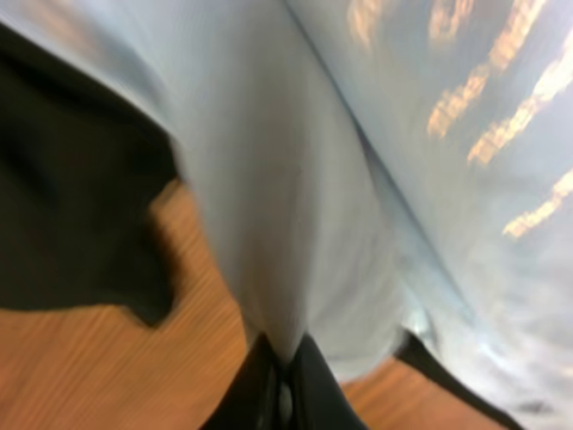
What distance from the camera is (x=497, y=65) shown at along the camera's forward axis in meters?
0.115

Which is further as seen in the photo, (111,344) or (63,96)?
(111,344)

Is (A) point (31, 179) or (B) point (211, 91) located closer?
(B) point (211, 91)

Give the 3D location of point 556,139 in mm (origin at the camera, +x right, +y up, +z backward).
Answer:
(89, 25, -128)

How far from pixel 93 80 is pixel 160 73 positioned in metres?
0.024

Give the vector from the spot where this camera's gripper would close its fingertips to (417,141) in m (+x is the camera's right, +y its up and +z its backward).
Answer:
(0.044, 0.059, -0.032)

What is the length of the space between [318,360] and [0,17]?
5.58 inches

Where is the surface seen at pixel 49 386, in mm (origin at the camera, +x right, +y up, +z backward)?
(-124, -90, -200)

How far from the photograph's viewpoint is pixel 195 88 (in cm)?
12.6

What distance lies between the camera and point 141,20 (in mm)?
120

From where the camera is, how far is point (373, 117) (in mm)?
124

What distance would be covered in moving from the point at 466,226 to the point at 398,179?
0.108 ft

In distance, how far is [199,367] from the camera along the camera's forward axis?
195 mm

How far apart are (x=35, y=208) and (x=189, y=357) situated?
0.098 m

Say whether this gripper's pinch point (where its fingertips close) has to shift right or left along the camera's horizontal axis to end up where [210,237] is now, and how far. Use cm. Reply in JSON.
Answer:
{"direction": "left", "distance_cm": 2.9}

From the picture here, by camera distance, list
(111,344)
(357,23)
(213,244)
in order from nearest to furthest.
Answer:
(357,23), (213,244), (111,344)

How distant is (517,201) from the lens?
0.138 meters

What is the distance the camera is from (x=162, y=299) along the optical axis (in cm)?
17.4

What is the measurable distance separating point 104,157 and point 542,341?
0.644 ft

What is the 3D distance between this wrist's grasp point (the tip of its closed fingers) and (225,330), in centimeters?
9.6

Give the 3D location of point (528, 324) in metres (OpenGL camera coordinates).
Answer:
(0.102, -0.046, -0.163)

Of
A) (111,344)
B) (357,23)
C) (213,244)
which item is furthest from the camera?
(111,344)

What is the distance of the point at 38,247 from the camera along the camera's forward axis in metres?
0.160

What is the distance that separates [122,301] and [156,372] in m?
0.048

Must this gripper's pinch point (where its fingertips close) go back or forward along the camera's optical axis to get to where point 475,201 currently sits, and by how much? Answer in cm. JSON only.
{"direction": "forward", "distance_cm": 4.3}

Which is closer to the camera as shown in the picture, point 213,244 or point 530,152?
point 530,152

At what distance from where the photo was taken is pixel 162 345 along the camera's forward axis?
0.188m
